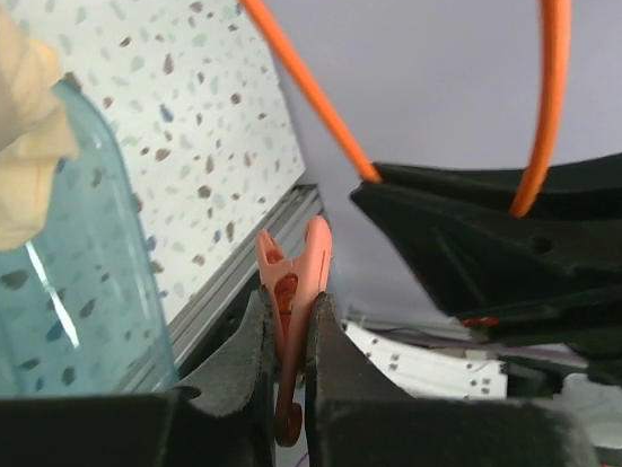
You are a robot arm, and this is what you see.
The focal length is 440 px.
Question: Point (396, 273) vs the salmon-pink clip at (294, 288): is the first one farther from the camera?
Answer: yes

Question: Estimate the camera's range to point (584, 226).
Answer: ~16.3 centimetres

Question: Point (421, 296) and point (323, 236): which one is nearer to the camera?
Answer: point (323, 236)

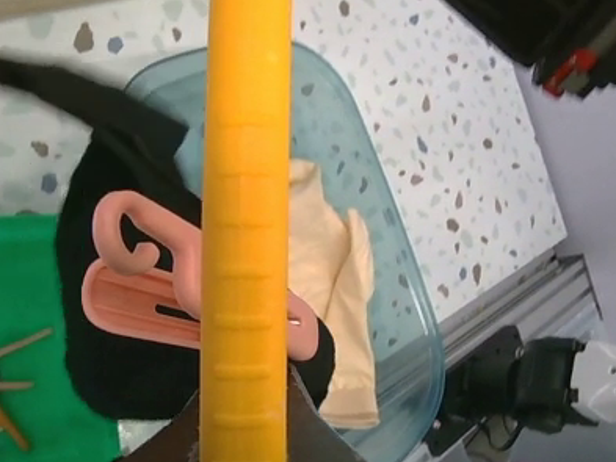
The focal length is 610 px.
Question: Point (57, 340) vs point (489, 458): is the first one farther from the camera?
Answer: no

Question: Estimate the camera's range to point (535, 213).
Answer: ~82.7 centimetres

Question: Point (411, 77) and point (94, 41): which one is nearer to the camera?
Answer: point (94, 41)

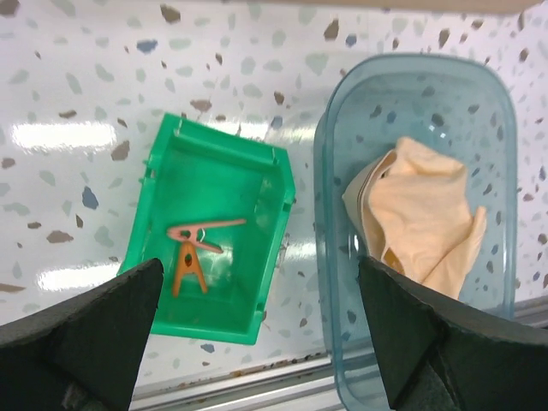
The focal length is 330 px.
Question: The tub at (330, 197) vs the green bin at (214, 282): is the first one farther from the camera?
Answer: no

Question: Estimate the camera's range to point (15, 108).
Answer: ~28.7 centimetres

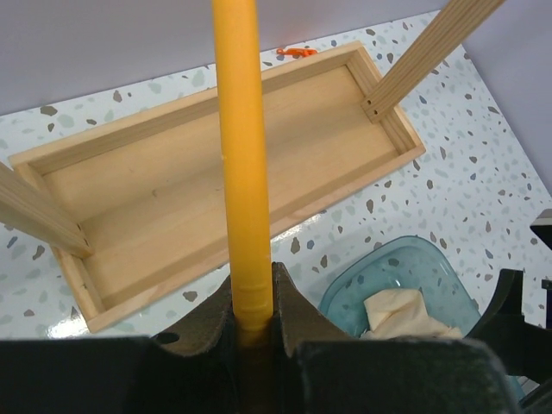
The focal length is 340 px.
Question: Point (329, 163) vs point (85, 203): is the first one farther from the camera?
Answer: yes

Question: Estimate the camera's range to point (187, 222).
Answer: ~48.7 centimetres

